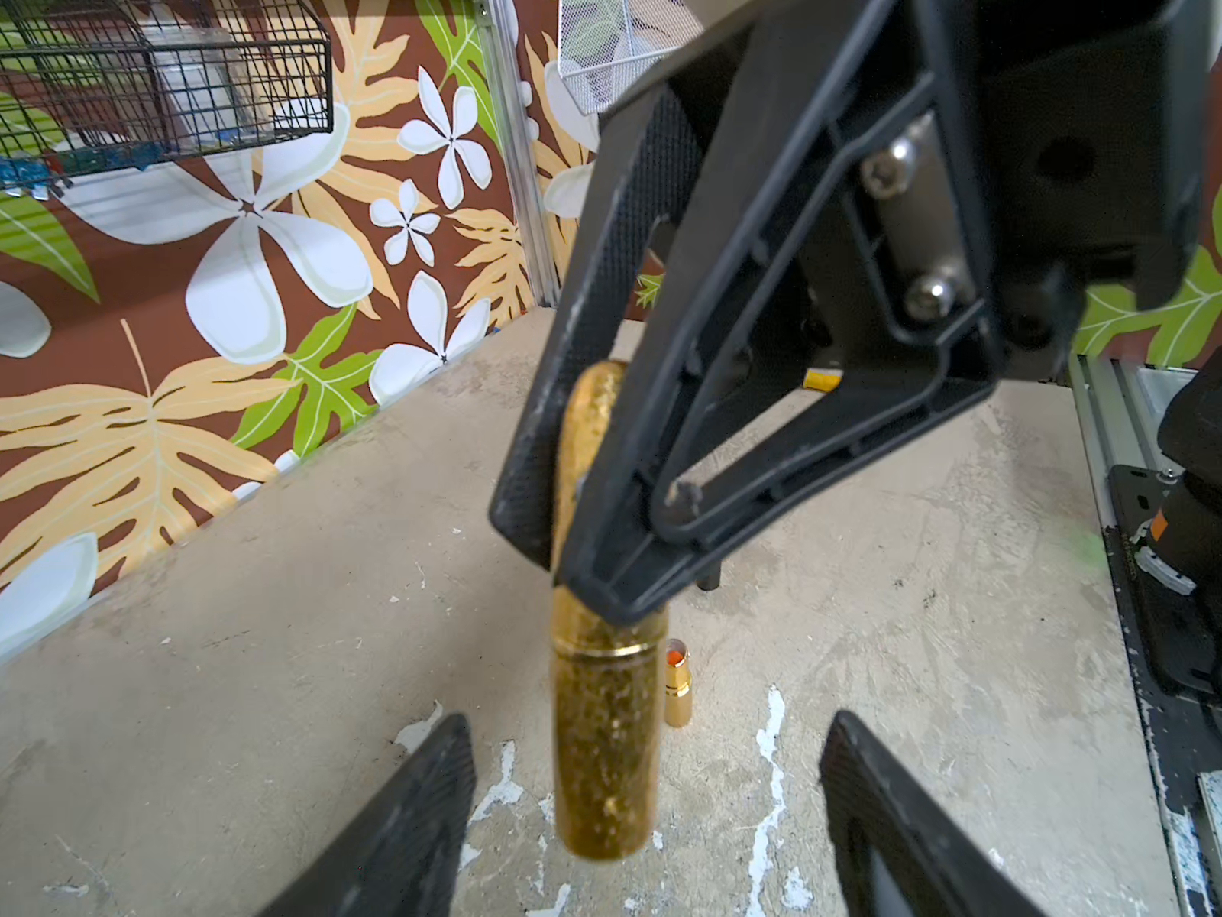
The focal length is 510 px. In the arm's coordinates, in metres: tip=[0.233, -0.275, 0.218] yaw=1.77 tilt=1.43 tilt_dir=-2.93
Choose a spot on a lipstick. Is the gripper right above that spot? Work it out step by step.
Lipstick: pixel (604, 746)
Spot straight below the gripper: (655, 741)
Offset right in the picture ≈ -0.006 m
Offset up in the picture ≈ -0.010 m
Picture right, in the arm's axes = (cos(yaw), sin(yaw)) = (cos(1.77), sin(1.77)) = (-0.198, 0.980)
Picture up, in the arm's axes = (-sin(yaw), cos(yaw)) = (-0.980, -0.198)
Move = offset right · picture right + offset up · picture up = -0.006 · (-0.198, 0.980) + (-0.010) · (-0.980, -0.198) = (0.011, -0.004) m
New position = tip + move = (0.233, -0.275) + (0.011, -0.004) = (0.244, -0.279) m
Distance to move = √(0.011² + (-0.004)²) = 0.012 m
Lined up (within 0.02 m)? 0.012 < 0.02, so yes
